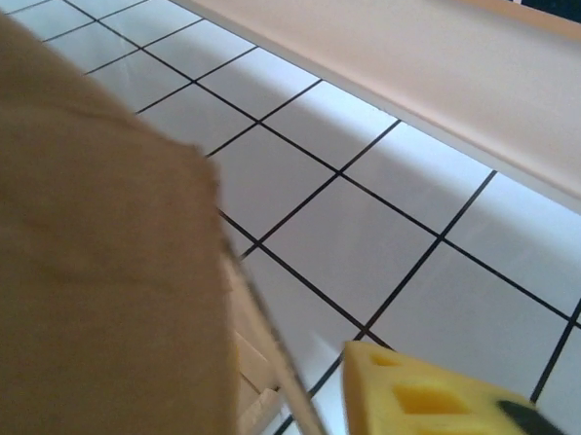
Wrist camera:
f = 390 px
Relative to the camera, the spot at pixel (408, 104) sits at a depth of 39.6 centimeters.
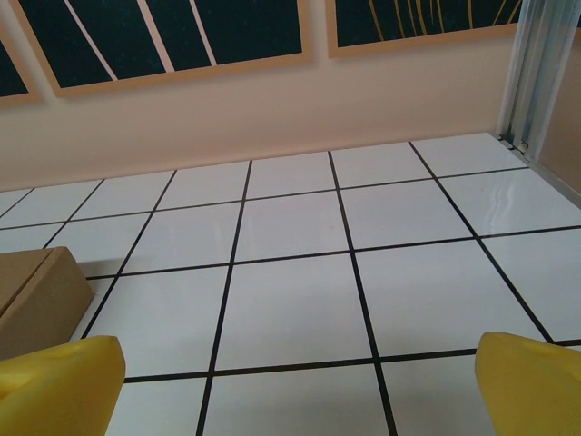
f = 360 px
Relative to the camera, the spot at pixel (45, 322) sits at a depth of 23.2 centimeters.
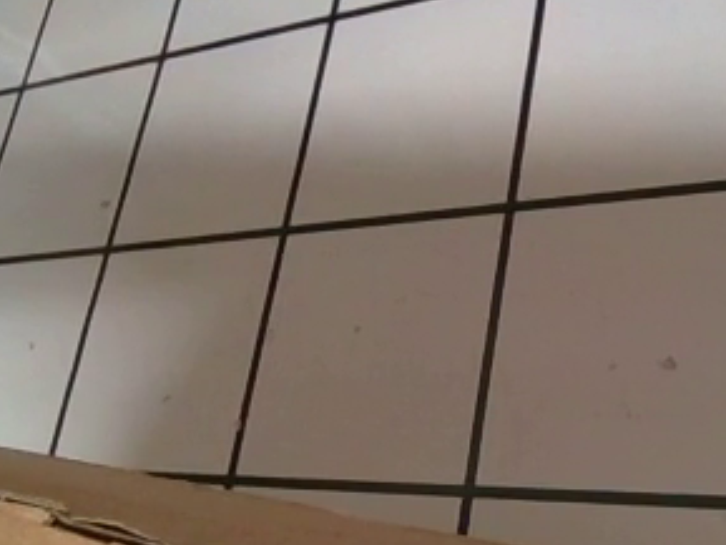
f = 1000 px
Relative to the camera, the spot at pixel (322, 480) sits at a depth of 34.2 centimeters.
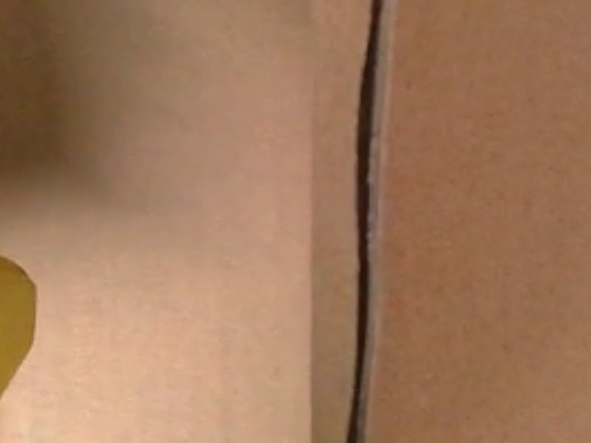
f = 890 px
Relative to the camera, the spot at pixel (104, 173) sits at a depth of 20.9 centimeters.
